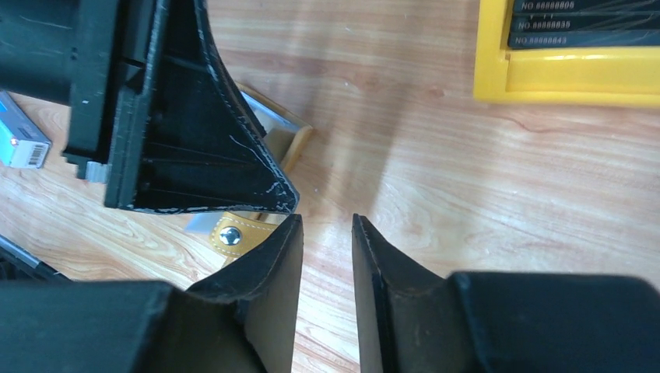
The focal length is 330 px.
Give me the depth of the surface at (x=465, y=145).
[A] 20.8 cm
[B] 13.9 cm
[A] 20.8 cm
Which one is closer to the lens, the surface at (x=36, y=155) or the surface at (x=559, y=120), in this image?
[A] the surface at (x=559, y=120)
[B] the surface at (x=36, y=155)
[A] the surface at (x=559, y=120)
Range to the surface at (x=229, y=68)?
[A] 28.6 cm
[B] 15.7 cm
[A] 28.6 cm
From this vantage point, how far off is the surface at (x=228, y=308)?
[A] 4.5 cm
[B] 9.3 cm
[A] 4.5 cm
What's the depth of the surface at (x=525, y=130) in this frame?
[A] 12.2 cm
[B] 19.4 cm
[B] 19.4 cm
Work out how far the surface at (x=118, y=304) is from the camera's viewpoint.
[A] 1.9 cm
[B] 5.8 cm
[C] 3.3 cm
[C] 3.3 cm
